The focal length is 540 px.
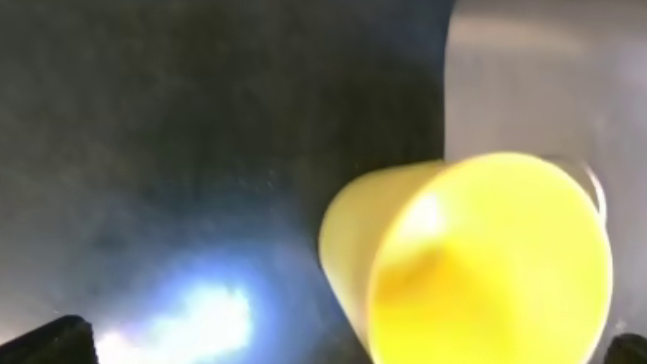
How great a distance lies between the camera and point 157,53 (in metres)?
0.192

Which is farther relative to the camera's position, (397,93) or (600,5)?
(600,5)

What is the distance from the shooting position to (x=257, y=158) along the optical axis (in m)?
0.205

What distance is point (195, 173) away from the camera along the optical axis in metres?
0.198

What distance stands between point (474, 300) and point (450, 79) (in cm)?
9.5

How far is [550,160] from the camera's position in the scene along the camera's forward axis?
9.87 inches

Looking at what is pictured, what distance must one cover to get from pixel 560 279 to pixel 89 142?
0.538 feet

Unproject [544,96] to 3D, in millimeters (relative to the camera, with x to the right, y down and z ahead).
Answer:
(101, -39, 247)

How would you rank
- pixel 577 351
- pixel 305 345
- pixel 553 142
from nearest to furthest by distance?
pixel 577 351
pixel 305 345
pixel 553 142

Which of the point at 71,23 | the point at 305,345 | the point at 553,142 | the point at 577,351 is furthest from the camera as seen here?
the point at 553,142

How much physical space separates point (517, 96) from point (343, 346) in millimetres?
135

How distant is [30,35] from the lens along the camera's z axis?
178 mm

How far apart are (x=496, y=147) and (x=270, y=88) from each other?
0.106m

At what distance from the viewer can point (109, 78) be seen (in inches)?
7.36

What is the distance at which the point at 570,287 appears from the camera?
16.5 centimetres

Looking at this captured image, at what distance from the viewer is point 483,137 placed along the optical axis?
0.779ft

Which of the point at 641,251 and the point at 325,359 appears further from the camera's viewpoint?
the point at 641,251

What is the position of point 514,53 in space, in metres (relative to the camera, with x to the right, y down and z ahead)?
(0.085, -0.057, 0.240)

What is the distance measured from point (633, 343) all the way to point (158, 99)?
16.3 centimetres

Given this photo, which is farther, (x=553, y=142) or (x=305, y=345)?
(x=553, y=142)

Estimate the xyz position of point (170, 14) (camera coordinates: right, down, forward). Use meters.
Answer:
(-0.055, -0.060, 0.192)

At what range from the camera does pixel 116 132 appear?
189 millimetres

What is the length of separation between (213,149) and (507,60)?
136 millimetres
